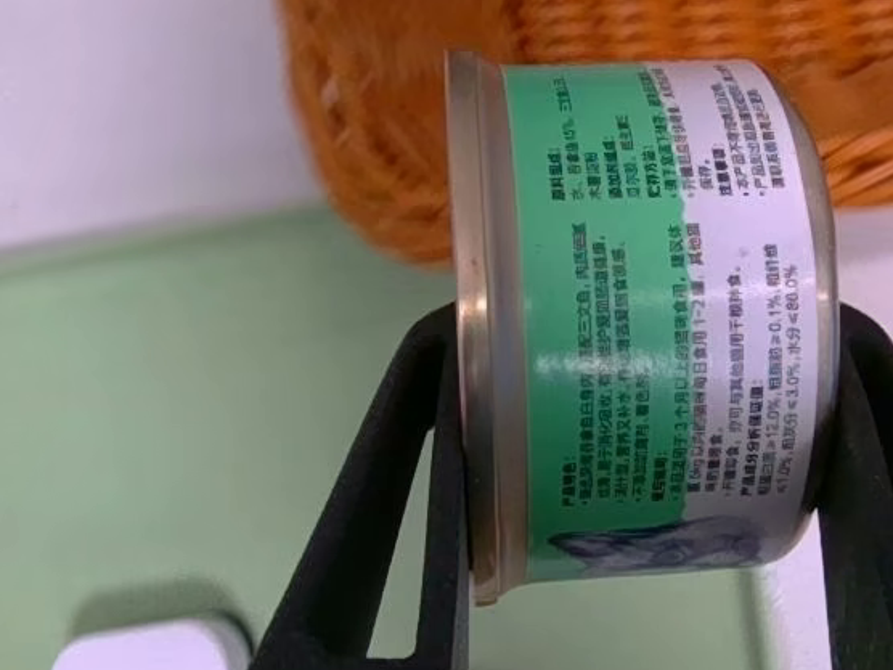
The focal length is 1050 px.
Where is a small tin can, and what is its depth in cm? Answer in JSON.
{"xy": [636, 174], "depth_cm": 10.1}
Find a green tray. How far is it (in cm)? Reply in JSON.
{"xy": [29, 439], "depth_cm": 34.3}
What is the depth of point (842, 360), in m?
0.104
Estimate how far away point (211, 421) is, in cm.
33.1
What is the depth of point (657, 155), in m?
0.103
